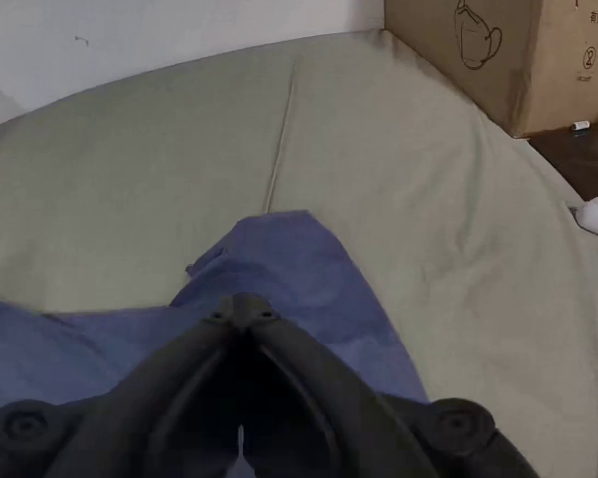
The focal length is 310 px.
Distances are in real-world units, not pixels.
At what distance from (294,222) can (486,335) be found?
227 mm

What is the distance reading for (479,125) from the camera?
1.446 feet

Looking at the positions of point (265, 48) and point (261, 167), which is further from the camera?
point (265, 48)

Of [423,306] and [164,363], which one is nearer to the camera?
[164,363]

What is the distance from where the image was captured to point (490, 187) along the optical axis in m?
0.360

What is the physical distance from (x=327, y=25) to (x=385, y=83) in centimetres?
39.7

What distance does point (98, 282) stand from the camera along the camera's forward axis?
31.9 cm

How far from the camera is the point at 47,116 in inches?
26.74

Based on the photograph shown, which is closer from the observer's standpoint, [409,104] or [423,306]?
[423,306]

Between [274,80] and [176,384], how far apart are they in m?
0.642

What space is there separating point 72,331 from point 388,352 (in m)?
0.316

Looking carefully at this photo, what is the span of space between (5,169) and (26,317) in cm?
51.4

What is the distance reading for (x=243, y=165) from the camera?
0.427 m

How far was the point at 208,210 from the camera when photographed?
1.243 ft

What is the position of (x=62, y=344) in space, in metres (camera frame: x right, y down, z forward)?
(-0.244, 0.131, 0.265)

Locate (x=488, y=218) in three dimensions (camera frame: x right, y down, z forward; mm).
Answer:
(224, -12, 332)

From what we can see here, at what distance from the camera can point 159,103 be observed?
591 millimetres

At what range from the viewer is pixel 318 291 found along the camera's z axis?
0.294m

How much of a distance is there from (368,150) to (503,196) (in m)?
0.196

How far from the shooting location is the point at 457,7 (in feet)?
1.422

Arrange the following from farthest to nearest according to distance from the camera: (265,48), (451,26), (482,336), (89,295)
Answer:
1. (265,48)
2. (451,26)
3. (89,295)
4. (482,336)

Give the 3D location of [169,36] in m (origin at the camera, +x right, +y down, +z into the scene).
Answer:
(-0.359, -0.575, 0.706)

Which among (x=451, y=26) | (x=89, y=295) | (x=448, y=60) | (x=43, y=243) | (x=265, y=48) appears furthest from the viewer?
(x=265, y=48)
